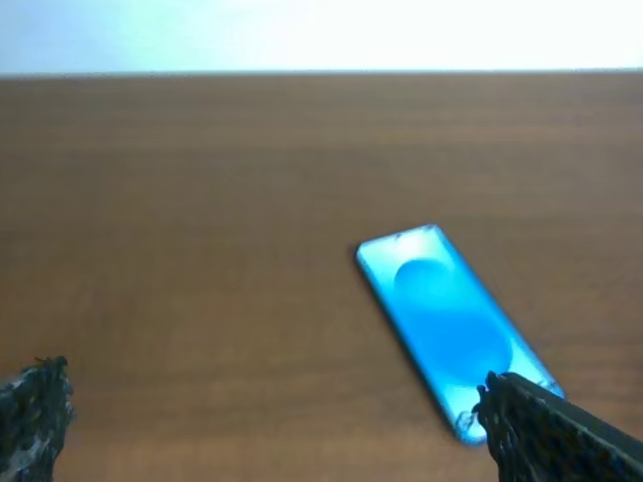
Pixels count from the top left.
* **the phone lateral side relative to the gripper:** right
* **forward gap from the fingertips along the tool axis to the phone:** 17 cm
